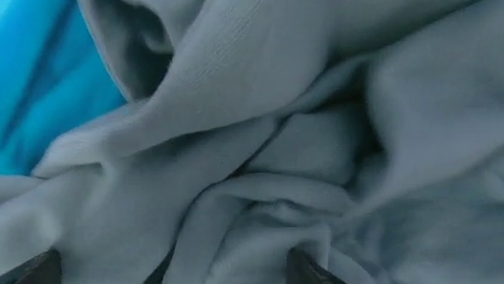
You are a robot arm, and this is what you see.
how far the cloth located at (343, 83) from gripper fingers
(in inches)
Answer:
about 2.9 in
